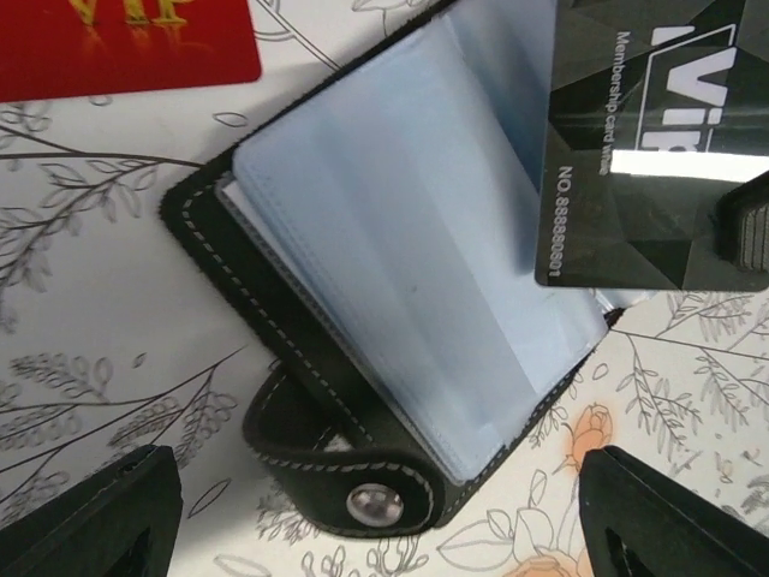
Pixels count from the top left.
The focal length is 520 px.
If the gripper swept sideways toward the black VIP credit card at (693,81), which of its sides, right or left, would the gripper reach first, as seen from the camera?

Left

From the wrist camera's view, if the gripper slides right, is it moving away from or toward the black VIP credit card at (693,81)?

Toward

